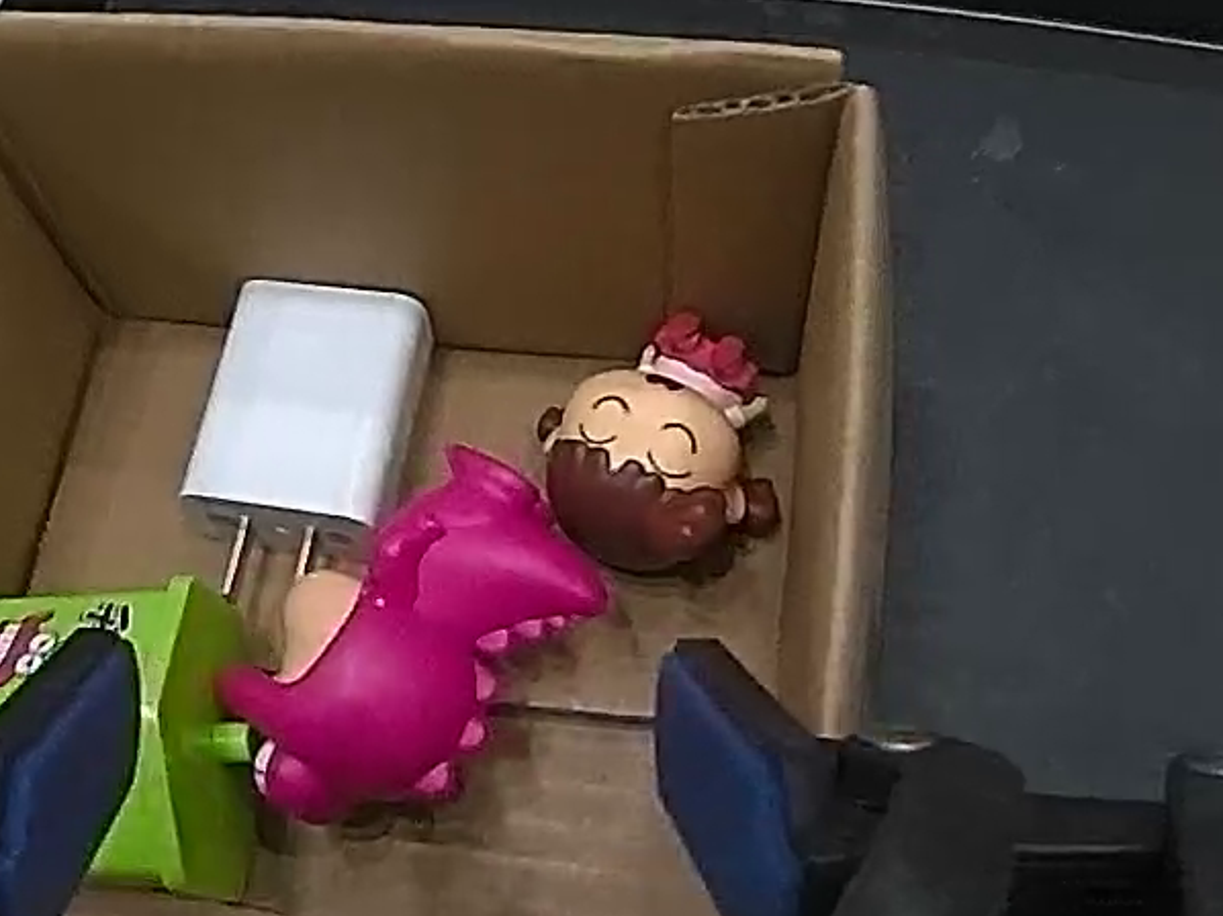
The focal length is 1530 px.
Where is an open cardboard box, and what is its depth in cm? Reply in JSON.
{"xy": [25, 262], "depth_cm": 28.0}
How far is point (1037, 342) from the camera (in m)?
0.28
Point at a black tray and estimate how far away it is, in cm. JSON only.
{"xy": [1170, 262], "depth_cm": 28.3}
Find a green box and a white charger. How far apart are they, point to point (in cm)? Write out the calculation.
Green box: at (195, 735), depth ≈ 23.3 cm
White charger: at (311, 426), depth ≈ 27.5 cm
Offset across the image ≈ 4.9 cm
Depth offset = 27.5 - 23.3 = 4.2 cm
Total distance = sqrt(offset across the image^2 + depth offset^2) = sqrt(4.9^2 + 4.2^2) = 6.5 cm
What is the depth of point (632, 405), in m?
0.26
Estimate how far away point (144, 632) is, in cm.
23.5
